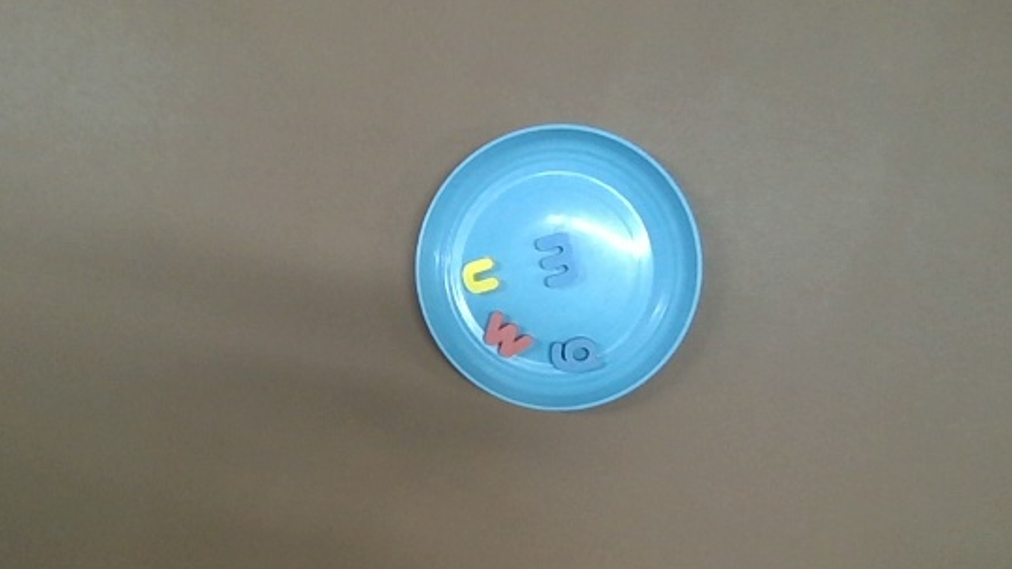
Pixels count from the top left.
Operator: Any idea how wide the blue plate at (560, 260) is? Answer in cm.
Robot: About 19.6cm, judging by the image.
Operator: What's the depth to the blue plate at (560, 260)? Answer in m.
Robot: Estimated at 0.517m.
